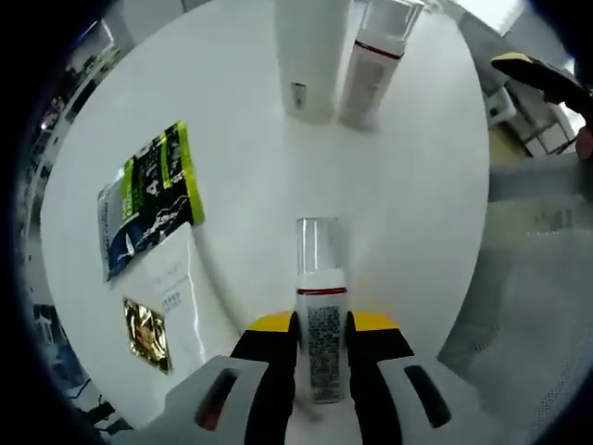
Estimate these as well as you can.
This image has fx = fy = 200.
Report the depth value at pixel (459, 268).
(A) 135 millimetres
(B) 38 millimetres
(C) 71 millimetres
A
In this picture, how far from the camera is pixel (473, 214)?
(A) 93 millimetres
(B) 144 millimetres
B
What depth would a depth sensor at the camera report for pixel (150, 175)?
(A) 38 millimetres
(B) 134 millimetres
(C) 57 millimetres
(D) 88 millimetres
B
